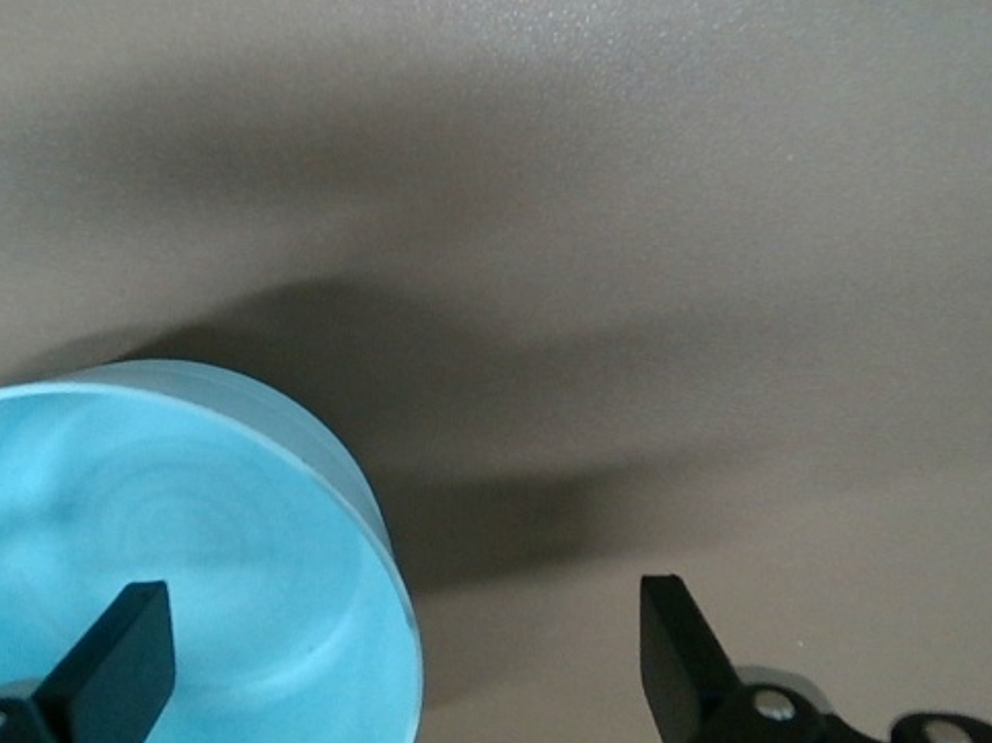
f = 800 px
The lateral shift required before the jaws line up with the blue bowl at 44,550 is 90 millimeters to the left.
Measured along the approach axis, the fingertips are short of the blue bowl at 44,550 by 29 millimeters.
